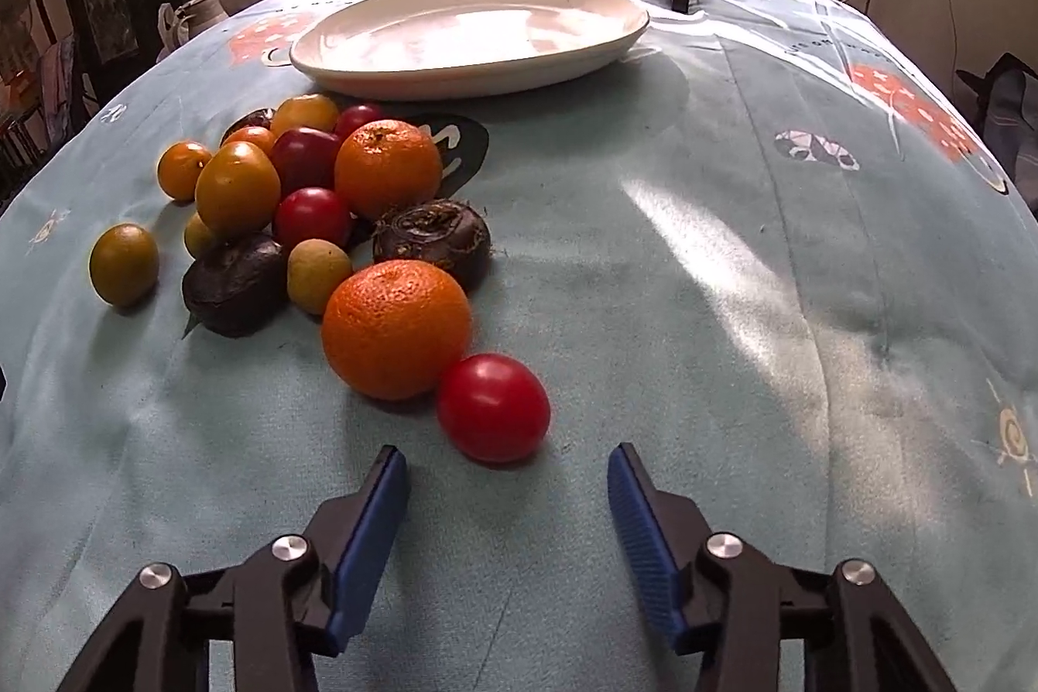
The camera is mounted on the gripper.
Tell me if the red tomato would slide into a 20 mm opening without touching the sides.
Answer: no
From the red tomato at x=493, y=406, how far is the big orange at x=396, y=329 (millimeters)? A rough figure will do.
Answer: The distance of the red tomato from the big orange is about 32 mm.
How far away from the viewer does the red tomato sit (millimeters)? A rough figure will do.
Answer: The depth of the red tomato is 117 mm.
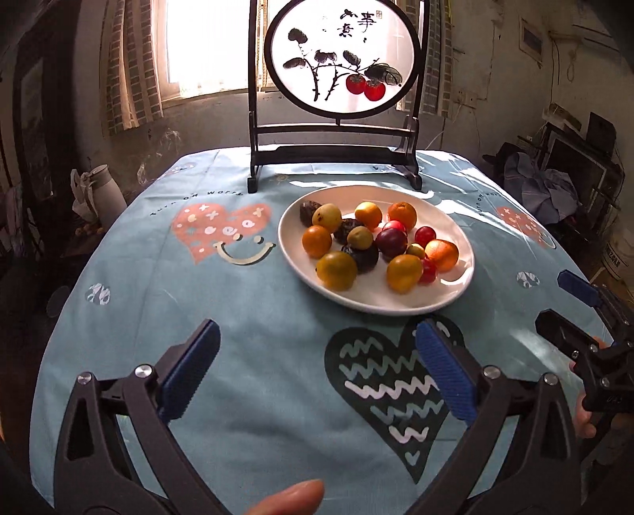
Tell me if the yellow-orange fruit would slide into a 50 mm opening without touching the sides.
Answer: yes
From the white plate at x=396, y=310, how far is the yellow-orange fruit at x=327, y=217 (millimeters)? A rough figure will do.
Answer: The distance of the white plate from the yellow-orange fruit is about 145 mm.
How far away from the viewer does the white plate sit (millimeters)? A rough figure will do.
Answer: The depth of the white plate is 202 mm.
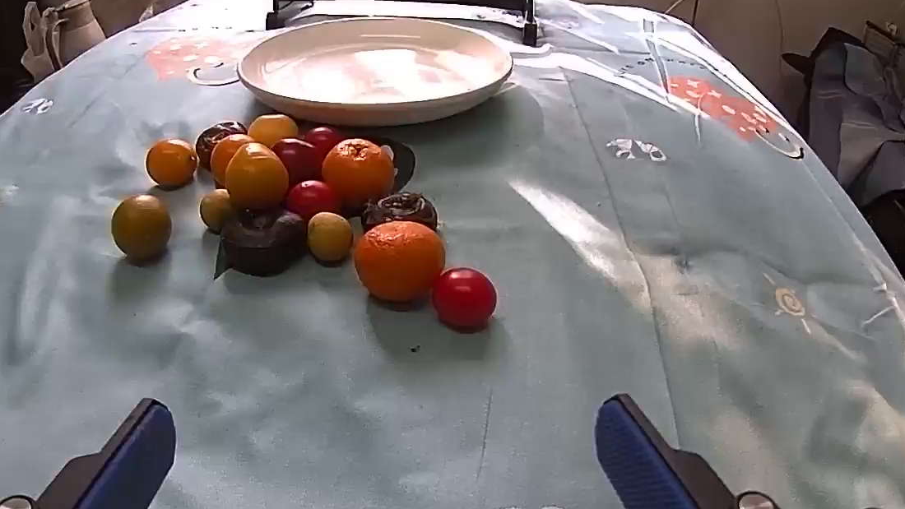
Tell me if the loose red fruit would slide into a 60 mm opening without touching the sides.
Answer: yes
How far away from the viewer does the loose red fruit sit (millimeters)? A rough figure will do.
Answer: The depth of the loose red fruit is 233 mm.
